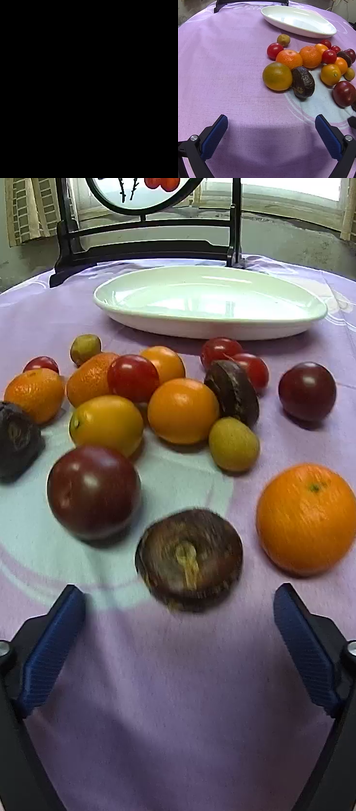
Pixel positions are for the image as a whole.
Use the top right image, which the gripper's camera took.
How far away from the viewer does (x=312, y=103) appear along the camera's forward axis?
14.5cm

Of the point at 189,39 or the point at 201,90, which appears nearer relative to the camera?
the point at 201,90

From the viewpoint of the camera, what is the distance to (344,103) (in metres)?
0.125

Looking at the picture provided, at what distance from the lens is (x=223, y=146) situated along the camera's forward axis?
107mm

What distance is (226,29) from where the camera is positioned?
0.809 ft

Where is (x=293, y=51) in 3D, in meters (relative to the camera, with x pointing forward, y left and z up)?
(0.163, -0.044, 0.062)

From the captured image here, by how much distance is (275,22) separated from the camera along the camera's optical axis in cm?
22.2

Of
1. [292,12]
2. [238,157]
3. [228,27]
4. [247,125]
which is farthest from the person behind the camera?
[292,12]

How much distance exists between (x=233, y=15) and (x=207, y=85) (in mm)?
306

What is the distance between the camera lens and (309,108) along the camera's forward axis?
140mm

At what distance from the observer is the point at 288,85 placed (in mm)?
138

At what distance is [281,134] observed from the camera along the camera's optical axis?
0.120m

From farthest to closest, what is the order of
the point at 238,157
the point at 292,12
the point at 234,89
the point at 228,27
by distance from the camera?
the point at 292,12 > the point at 228,27 > the point at 234,89 > the point at 238,157

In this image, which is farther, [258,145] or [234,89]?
[234,89]

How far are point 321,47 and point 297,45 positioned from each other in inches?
2.33

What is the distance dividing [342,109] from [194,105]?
0.233 meters

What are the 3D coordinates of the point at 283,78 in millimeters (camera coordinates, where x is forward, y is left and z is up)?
(132, -20, 13)

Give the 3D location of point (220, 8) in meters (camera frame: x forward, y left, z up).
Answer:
(0.389, 0.244, 0.408)

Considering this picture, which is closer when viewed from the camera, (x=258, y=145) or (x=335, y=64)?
(x=258, y=145)

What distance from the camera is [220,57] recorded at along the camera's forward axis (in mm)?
185

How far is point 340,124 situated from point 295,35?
233 millimetres

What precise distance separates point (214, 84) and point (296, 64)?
0.428ft

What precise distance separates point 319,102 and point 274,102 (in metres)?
0.068
